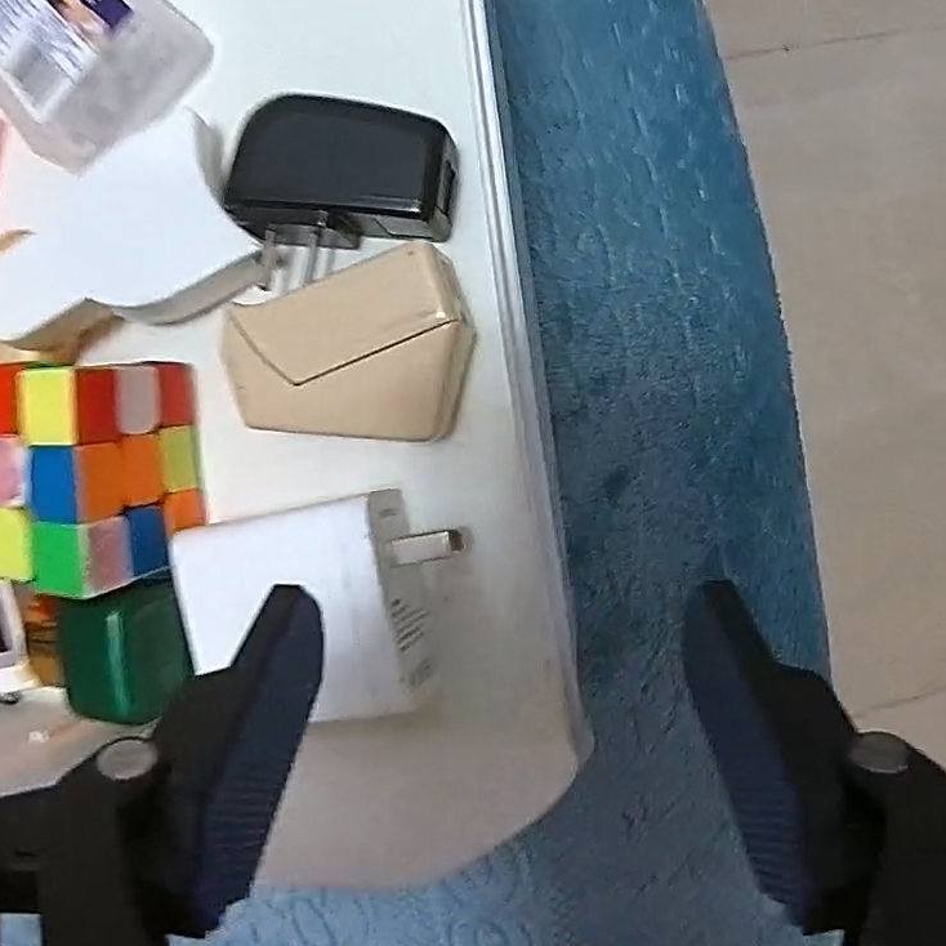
Question: How wide is the beige box at pixel <361, 353> from the gripper's point of view?
[A] 6.5 inches [B] 1.6 inches [C] 0.8 inches [D] 3.3 inches
Answer: [B] 1.6 inches

Question: Measure how far the beige box at pixel <361, 353> and the white plug at pixel <375, 575> are from each other.
[A] 2.1 inches [B] 0.6 inches [C] 3.9 inches [D] 1.1 inches
Answer: [A] 2.1 inches

Question: Which one is closer up, the beige box at pixel <361, 353> or the colourful puzzle cube at pixel <67, 406>?
[A] the beige box [B] the colourful puzzle cube
Answer: [B] the colourful puzzle cube

Question: Say the depth of the white plug at pixel <375, 575>.
[A] 5.0 inches [B] 7.2 inches
Answer: [B] 7.2 inches

